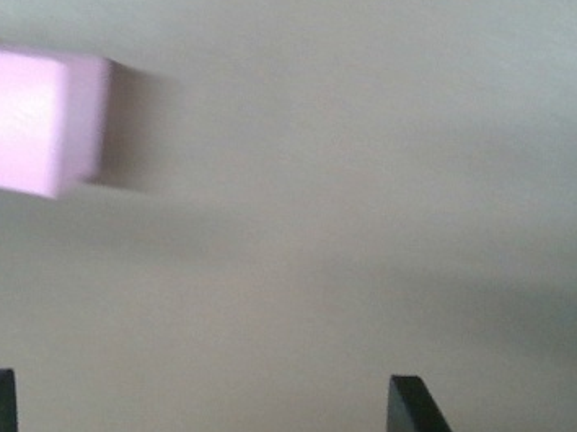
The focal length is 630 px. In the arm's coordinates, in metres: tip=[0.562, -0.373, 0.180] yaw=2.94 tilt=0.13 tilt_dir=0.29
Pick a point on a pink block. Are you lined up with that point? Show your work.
Pink block: at (18, 118)
Spot straight below the gripper: (262, 231)
Offset right in the picture: about -0.107 m
Offset up in the picture: about 0.067 m
Picture right, in the arm's axes = (cos(yaw), sin(yaw)) = (cos(2.94), sin(2.94)) = (-0.980, 0.200)
Picture up, in the arm's axes = (-sin(yaw), cos(yaw)) = (-0.200, -0.980)
Move = offset right * picture right + offset up * picture up = -0.107 * (-0.980, 0.200) + 0.067 * (-0.200, -0.980) = (0.091, -0.087) m
Target = tip + move = (0.562, -0.373) + (0.091, -0.087) = (0.653, -0.460) m
Length of the move = sqrt(0.091^2 + (-0.087)^2) = 0.126 m
Lined up (within 0.02 m)? 0.126 >= 0.02, so no
